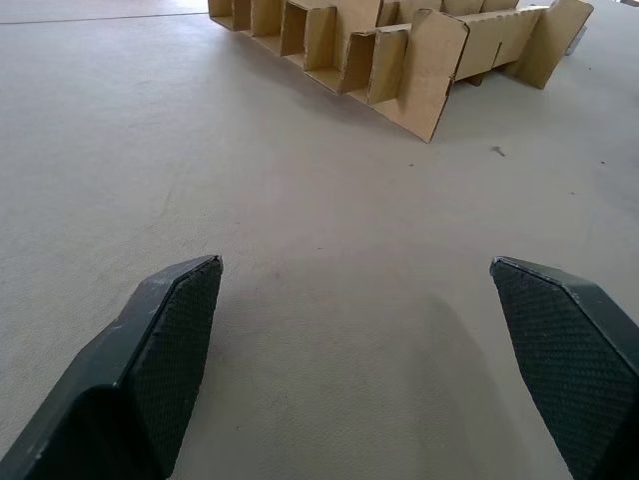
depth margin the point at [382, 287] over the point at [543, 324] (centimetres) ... 4
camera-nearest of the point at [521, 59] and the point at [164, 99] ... point at [164, 99]
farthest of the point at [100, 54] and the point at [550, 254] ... point at [100, 54]
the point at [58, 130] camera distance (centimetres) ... 15
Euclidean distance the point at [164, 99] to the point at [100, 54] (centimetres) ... 6
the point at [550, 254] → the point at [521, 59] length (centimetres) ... 19
